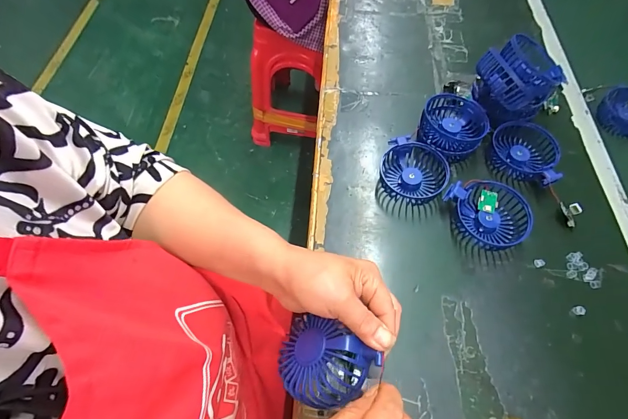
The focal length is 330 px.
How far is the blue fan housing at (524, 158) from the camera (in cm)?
47.0
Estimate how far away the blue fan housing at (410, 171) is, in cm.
45.5
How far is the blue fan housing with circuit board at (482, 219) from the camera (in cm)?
42.8
